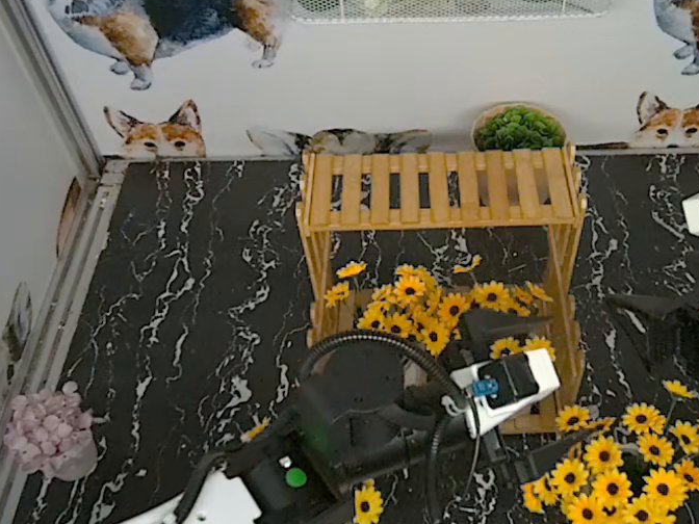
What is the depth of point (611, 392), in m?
0.978
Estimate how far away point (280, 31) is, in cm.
110.3
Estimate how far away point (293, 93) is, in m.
1.202
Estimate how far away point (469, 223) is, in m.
0.794
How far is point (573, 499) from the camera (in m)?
0.749
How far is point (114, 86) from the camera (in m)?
1.159
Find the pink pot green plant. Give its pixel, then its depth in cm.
(507, 126), 111.2 cm
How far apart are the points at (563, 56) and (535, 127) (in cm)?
12.3
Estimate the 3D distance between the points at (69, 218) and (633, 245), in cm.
86.9
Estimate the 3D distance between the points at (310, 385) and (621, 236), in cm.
71.5
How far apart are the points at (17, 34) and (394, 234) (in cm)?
57.9
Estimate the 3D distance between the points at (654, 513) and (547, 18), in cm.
56.1
